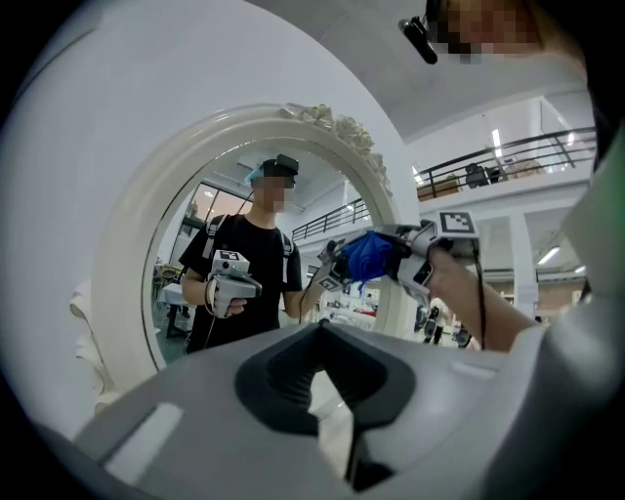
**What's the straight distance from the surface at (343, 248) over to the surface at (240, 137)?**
Looks like 0.28 m.

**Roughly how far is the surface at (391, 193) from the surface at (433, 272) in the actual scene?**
It's about 0.22 m.

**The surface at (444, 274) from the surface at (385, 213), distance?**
I'd say 0.21 m.

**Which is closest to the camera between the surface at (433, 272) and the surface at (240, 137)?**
Should be the surface at (240, 137).

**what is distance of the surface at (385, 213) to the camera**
It's roughly 0.34 m from the lens.

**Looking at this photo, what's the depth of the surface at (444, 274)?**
0.17 m.

